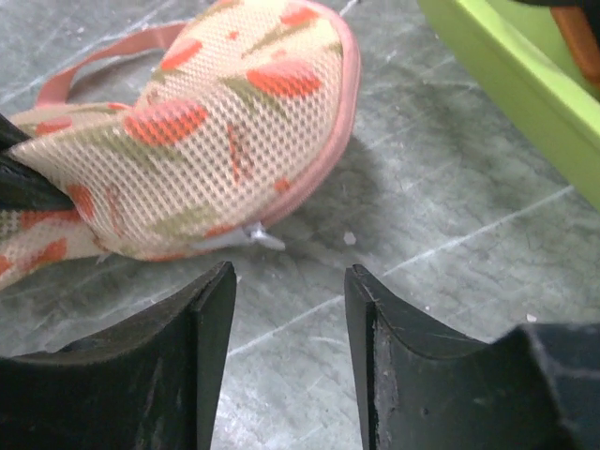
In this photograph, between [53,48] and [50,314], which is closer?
[50,314]

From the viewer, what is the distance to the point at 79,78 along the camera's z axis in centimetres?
33.2

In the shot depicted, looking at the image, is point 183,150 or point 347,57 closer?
point 183,150

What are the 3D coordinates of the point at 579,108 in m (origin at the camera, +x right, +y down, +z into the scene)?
(0.097, -0.040, 0.138)

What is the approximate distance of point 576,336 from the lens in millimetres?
34

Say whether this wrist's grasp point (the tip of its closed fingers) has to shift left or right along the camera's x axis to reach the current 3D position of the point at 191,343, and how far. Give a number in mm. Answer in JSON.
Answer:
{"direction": "left", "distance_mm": 21}

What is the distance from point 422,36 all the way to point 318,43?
4.80 inches

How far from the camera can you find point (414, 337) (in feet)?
0.256

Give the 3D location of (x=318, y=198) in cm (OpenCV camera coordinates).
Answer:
(1.1, -1.6, 24.1)

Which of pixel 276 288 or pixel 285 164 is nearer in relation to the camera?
pixel 285 164

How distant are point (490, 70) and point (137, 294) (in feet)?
0.766

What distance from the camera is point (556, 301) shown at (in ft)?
0.628

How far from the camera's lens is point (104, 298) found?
10.13 inches

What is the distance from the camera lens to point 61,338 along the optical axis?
0.256m

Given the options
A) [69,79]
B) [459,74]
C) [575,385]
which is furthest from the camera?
[69,79]

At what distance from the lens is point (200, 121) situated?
14.4cm

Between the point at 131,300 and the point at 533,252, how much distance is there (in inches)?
9.01

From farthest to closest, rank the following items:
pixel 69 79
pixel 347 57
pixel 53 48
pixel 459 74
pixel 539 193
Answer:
pixel 53 48 → pixel 69 79 → pixel 459 74 → pixel 539 193 → pixel 347 57

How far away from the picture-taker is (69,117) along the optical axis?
0.809ft

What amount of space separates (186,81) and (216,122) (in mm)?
81

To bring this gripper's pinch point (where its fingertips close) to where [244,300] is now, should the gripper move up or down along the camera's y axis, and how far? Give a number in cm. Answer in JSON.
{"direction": "down", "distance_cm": 2.5}

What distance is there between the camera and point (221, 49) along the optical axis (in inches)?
8.23

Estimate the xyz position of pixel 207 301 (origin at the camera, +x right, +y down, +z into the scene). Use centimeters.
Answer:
(-2.5, 2.1, 11.0)

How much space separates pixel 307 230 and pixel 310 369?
7.7 cm

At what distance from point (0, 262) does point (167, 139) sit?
4.66 inches

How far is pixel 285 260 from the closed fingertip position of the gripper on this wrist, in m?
0.085

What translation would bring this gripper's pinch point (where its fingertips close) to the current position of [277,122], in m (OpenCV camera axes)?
(-0.004, -0.055, -0.002)
